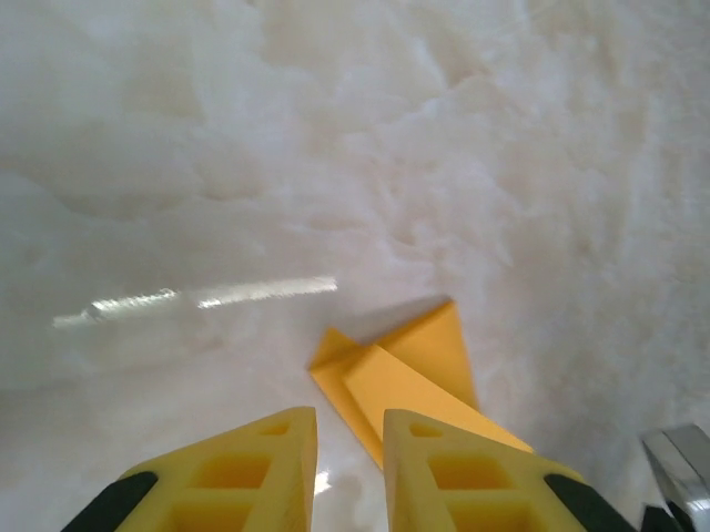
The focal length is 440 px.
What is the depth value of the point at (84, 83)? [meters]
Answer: Its depth is about 0.107m.
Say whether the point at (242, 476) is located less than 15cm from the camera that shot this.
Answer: yep
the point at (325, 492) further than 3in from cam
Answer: yep
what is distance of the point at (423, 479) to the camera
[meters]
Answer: About 0.063m.
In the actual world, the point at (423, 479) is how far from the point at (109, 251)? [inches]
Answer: roughly 3.6in
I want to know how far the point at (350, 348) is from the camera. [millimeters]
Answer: Somewhere near 156mm.
